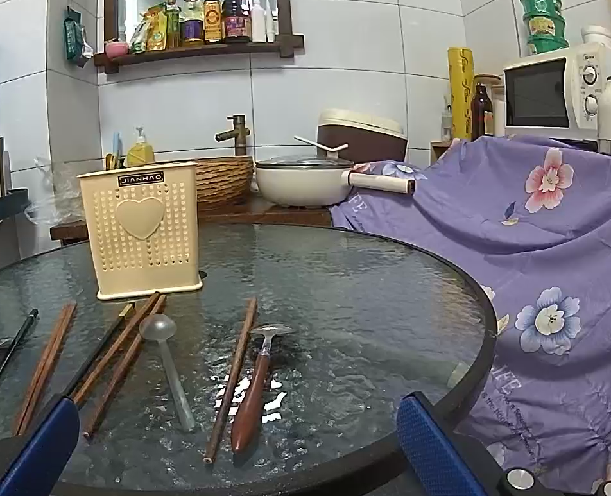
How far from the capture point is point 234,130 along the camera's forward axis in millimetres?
1308

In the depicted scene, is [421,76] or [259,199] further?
[421,76]

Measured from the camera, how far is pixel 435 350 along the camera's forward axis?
1.098 ft

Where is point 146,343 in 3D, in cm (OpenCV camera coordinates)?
(-14.6, 8.8, 33.7)

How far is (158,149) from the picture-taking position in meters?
1.381

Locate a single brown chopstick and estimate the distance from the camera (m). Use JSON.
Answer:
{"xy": [233, 376], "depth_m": 0.285}

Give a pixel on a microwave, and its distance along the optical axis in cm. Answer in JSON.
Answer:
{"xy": [550, 92], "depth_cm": 86.1}

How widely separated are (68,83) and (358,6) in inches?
43.09

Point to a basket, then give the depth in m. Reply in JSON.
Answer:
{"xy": [224, 182], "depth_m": 1.070}

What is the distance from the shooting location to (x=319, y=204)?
1.065 m

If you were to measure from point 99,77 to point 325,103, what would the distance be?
2.865 ft

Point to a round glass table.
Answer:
(364, 304)

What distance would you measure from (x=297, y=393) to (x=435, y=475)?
7.81 inches

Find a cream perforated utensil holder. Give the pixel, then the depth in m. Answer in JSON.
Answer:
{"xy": [144, 233], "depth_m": 0.435}

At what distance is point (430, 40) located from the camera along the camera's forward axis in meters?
1.390

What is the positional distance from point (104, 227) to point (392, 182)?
73.7 cm

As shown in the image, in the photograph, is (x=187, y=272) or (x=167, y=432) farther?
(x=187, y=272)

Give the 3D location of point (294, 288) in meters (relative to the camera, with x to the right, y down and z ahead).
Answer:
(-0.013, 0.049, 0.486)

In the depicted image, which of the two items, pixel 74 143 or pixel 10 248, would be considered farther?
pixel 74 143

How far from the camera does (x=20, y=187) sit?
0.967m

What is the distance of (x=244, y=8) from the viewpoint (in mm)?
1200

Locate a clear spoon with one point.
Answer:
(168, 368)

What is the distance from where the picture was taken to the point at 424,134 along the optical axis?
4.859 ft
